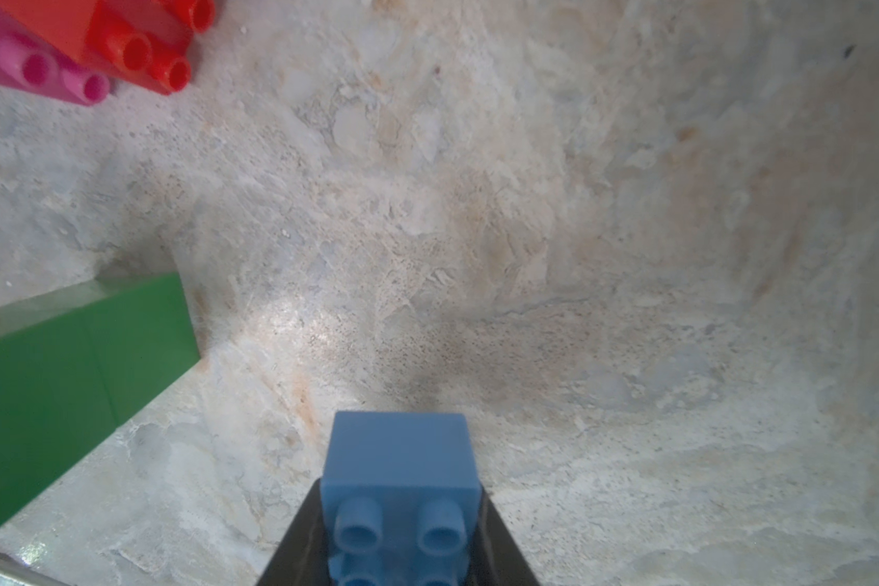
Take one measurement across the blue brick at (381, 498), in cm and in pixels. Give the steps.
True span ≈ 3.3 cm
Opposite edges: (321, 498), (479, 498)
Span in pixels = 479 - 321 = 158 px
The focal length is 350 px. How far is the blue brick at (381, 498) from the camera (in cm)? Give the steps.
Depth = focal length × true span / span in pixels = 350 × 3.3 / 158 = 7.3 cm
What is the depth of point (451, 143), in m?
0.106
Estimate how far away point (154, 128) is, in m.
0.109
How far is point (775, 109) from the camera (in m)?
0.101
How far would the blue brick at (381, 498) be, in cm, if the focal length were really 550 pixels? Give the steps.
Depth = focal length × true span / span in pixels = 550 × 3.3 / 158 = 11.5 cm
